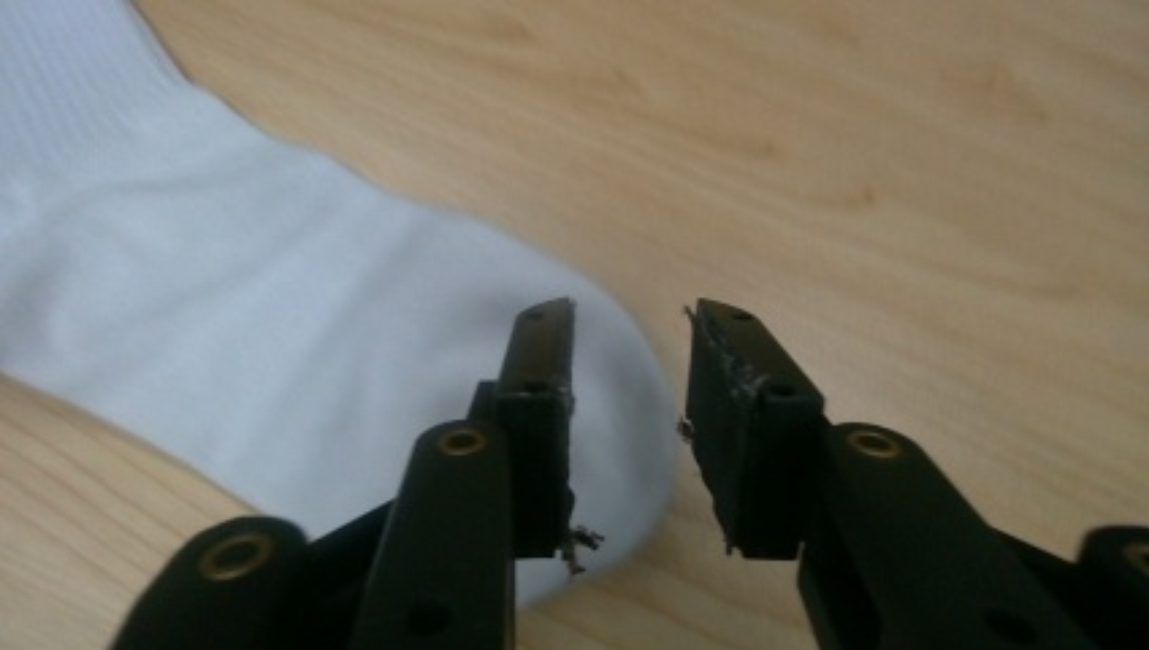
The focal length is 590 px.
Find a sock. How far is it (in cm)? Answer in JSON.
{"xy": [264, 310], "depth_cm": 14.7}
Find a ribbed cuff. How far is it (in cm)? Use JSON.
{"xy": [90, 71], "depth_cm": 16.4}
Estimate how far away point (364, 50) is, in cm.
17.7
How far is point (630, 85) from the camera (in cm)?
18.3
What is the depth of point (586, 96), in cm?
18.0
